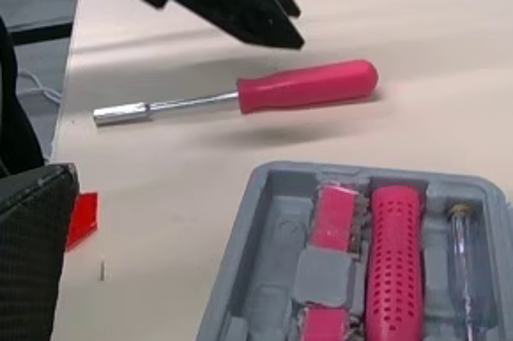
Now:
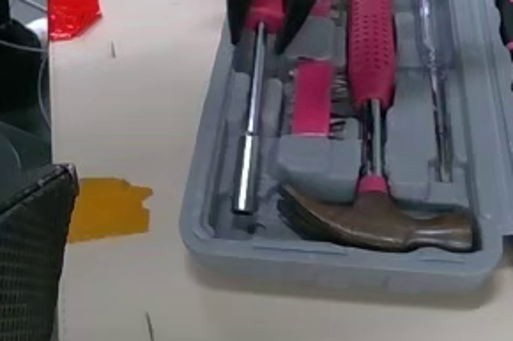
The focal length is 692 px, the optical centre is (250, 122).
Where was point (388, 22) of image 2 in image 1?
[415, 260]
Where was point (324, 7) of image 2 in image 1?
[342, 238]
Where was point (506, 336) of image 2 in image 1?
out of view
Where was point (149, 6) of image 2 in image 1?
[150, 220]
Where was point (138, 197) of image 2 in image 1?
out of view
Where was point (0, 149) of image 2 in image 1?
out of view
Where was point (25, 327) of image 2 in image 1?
on the gripper
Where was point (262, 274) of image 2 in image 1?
out of view
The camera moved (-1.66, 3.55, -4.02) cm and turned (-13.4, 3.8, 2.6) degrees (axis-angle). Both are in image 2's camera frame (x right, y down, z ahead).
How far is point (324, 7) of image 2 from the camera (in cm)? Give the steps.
In image 1: (342, 238)
Lens distortion: small
Corrected for the turn = (342, 238) rotated by (13.4, -3.8, -2.6) degrees = (296, 72)
Disparity in y = 72 - 7 = 65 px
Pixels from centre = 72 - 122 = -50 px
Depth = (focal length × move down - pixels from centre × move ahead) / disparity = (692 × 3.55 - (-50) × (-4.02)) / 65 = (2456.6 - 201) / 65 = 2255.6 / 65 = 34.7 cm
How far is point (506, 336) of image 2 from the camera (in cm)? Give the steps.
In image 1: out of view, so can't triangulate
Depth ≈ 23.8 cm
